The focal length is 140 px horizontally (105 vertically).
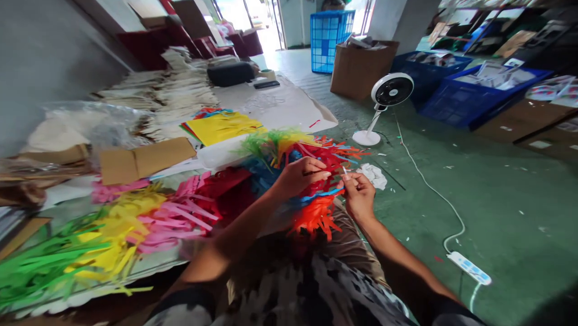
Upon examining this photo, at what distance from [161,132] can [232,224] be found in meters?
0.578

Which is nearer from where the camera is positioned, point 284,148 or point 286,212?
point 286,212

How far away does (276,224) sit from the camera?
12.99 inches

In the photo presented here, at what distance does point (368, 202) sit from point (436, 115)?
2325mm

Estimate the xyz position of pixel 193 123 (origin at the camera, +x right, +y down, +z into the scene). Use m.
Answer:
(-0.311, -0.172, 0.504)

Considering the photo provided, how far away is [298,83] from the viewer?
254.5 cm

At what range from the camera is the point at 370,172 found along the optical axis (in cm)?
39.2

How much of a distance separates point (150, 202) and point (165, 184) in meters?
0.128

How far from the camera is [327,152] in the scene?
15.79 inches

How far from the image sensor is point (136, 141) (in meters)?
0.599

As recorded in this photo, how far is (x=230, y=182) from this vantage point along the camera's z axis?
1.367 feet

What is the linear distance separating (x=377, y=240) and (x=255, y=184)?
13.23 inches

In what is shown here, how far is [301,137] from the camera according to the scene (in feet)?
1.465

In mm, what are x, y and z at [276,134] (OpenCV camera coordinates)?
(-34, -112, 426)

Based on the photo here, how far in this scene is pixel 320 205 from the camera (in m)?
0.306

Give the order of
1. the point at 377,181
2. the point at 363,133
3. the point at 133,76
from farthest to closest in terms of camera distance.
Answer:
the point at 363,133, the point at 133,76, the point at 377,181

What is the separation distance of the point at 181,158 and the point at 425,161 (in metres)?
1.869

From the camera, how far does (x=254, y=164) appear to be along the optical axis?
1.467ft

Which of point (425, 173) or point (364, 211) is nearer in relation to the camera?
point (364, 211)

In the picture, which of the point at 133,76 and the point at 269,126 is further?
the point at 133,76

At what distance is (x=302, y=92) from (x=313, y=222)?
85.7 centimetres

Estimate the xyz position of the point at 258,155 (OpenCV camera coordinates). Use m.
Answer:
(-0.088, -0.030, 0.428)

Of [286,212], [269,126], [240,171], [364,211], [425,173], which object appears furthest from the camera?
[425,173]
